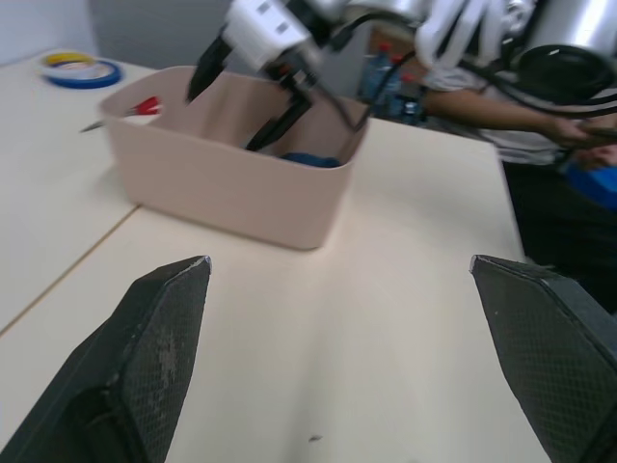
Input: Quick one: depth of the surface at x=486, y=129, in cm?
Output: ~96.7 cm.
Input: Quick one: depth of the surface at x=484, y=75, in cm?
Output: ~30.5 cm.
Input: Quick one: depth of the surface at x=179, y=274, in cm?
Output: ~7.9 cm.
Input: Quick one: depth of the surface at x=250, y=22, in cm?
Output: ~25.5 cm.
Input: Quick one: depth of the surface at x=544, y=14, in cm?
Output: ~27.6 cm.
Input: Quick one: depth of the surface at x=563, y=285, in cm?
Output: ~7.1 cm.
